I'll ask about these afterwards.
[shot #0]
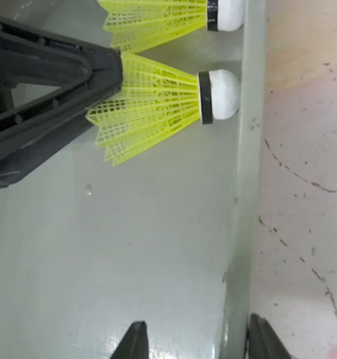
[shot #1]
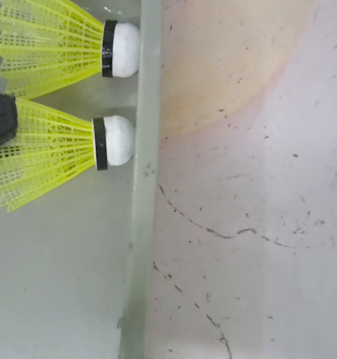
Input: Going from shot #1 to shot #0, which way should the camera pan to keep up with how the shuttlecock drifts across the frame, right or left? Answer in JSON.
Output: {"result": "right"}
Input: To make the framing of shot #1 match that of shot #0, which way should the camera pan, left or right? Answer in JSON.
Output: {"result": "left"}
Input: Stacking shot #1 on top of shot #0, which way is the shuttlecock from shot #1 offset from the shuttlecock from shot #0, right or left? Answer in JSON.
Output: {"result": "left"}
